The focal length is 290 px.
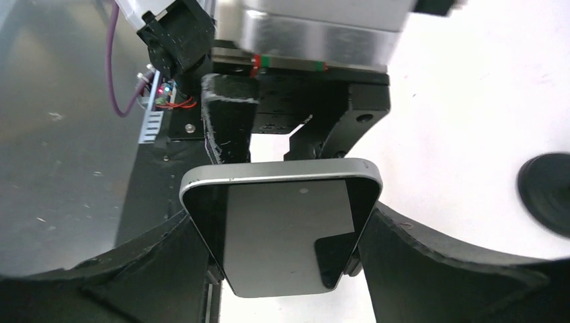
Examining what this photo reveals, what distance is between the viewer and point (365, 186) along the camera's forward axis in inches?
3.81

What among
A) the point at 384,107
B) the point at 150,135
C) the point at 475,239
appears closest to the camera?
the point at 384,107

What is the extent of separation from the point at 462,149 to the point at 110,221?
0.493 m

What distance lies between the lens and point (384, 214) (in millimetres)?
106

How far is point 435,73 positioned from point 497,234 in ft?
0.838

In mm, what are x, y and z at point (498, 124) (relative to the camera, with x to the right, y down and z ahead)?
(321, -55, 409)

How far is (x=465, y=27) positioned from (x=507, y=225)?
340 millimetres

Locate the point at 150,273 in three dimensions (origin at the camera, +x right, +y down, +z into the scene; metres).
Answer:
(-0.034, 0.030, 0.076)

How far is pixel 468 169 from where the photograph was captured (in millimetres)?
386

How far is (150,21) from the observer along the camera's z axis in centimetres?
32.6

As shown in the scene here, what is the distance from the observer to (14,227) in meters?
0.388

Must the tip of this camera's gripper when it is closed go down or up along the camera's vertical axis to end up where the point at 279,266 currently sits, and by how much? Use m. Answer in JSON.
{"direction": "down", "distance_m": 0.034}

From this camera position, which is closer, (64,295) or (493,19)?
(64,295)

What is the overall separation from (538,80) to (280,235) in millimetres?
535

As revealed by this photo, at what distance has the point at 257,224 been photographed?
0.111m

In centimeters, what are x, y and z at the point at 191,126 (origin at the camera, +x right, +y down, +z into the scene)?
(-13.0, -5.3, 43.1)

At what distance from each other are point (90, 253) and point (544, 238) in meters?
0.568

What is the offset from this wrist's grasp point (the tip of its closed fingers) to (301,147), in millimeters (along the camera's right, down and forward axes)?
(13, -25, 3)

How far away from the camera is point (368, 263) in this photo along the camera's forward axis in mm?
116

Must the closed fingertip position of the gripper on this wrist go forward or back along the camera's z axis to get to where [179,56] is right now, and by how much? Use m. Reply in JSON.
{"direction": "forward", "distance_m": 0.201}

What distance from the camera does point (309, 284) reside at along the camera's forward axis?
6.42 inches

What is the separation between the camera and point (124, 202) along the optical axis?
39.2 cm

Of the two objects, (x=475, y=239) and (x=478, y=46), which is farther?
(x=478, y=46)

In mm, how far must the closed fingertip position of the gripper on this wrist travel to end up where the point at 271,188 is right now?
56

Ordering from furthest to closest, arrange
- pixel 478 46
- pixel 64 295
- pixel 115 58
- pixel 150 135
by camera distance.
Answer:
1. pixel 115 58
2. pixel 478 46
3. pixel 150 135
4. pixel 64 295

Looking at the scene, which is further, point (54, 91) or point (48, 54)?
point (48, 54)
